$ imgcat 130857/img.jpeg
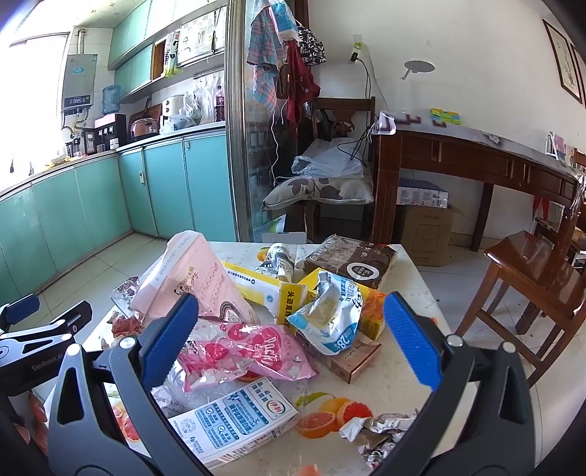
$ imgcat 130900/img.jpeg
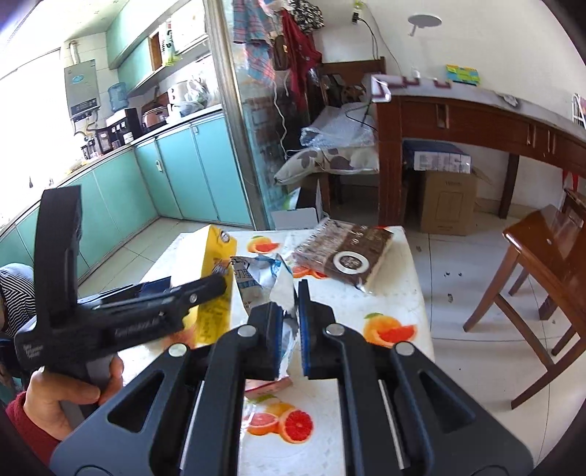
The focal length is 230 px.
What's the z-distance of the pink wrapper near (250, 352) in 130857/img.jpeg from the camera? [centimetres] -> 18.7
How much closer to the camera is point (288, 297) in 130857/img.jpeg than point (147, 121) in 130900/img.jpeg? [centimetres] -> 122.5
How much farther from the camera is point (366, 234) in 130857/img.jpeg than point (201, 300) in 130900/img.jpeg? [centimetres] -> 122.0
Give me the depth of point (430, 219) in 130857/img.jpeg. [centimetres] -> 104.0
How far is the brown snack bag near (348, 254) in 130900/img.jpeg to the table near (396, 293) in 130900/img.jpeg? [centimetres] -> 9.6
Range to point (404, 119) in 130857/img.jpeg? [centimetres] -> 47.0
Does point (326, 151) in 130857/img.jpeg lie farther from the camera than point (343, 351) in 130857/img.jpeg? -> Yes
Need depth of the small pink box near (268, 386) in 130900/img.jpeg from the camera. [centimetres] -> 20.3
